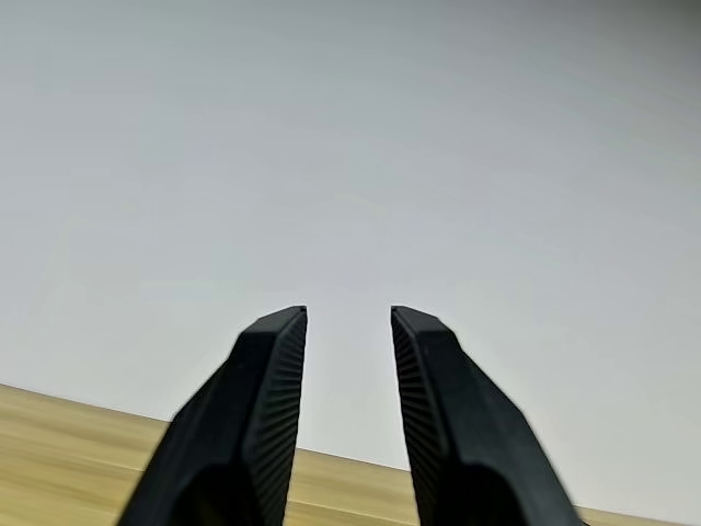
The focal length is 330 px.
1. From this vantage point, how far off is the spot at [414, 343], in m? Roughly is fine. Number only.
0.07
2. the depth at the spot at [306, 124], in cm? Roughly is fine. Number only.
74
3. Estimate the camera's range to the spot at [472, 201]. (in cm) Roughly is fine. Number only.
73
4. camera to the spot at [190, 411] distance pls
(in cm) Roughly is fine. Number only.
6
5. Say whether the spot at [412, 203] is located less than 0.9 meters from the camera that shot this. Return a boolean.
true
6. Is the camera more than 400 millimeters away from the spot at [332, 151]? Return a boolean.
true
